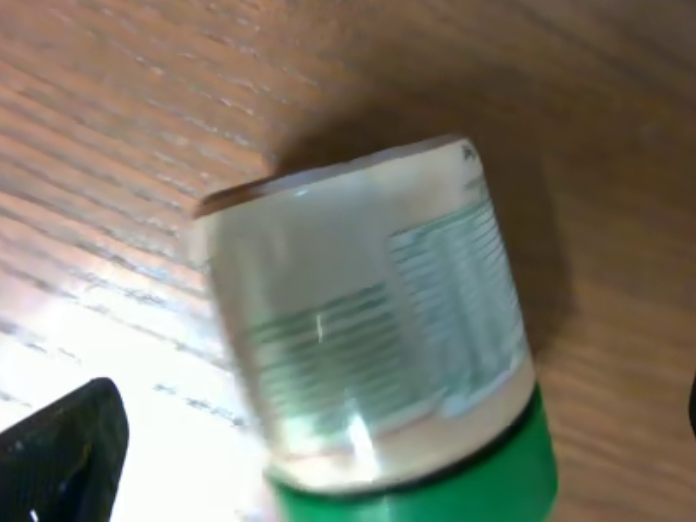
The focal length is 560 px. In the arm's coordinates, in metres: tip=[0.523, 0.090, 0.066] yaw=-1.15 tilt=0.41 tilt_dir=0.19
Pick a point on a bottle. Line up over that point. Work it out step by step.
Bottle: pixel (374, 335)
Spot straight below the gripper: (389, 396)
Error right in the picture ≈ -0.003 m
Error up in the picture ≈ 0.011 m
Picture right, in the arm's axes = (cos(yaw), sin(yaw)) = (cos(-1.15), sin(-1.15)) = (0.408, -0.913)
Picture up, in the arm's axes = (-sin(yaw), cos(yaw)) = (0.913, 0.408)
Move = error right · picture right + error up · picture up = -0.003 · (0.408, -0.913) + 0.011 · (0.913, 0.408) = (0.009, 0.007) m
Goal = tip + move = (0.523, 0.090) + (0.009, 0.007) = (0.532, 0.097) m
Distance to move = √(0.009² + 0.007²) = 0.011 m
Lined up to begin with (within 0.02 m)? 0.011 < 0.02, so yes
